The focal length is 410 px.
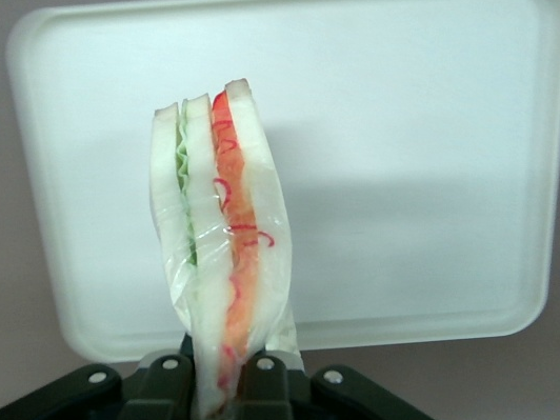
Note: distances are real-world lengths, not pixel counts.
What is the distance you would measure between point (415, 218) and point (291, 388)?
233mm

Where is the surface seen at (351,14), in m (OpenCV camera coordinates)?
(0.049, -0.136, 0.281)

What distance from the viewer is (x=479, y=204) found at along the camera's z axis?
1.046 feet

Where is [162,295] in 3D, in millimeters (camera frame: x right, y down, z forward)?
(-94, 68, 324)

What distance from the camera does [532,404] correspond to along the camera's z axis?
36.4cm

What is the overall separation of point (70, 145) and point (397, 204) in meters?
0.249

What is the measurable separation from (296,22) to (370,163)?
11.4cm

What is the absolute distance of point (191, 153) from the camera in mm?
151

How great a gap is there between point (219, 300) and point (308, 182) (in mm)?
190

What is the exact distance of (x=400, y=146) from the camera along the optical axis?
0.305 m

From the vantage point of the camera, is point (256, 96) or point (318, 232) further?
point (318, 232)

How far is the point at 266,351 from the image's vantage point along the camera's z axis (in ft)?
0.415

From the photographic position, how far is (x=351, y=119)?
29.9 centimetres

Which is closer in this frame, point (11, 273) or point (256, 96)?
point (256, 96)

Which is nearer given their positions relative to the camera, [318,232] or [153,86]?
[153,86]

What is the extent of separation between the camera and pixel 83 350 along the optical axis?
1.085ft

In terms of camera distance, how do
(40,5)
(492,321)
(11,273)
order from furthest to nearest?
(492,321)
(11,273)
(40,5)

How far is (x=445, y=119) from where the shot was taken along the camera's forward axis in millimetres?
302

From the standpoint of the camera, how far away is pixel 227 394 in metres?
0.120

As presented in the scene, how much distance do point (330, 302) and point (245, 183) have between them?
213 mm

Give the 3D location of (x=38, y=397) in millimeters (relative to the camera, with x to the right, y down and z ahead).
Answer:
(-61, 47, 100)

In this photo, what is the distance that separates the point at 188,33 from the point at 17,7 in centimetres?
11.9

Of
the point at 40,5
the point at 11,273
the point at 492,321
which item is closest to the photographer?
the point at 40,5
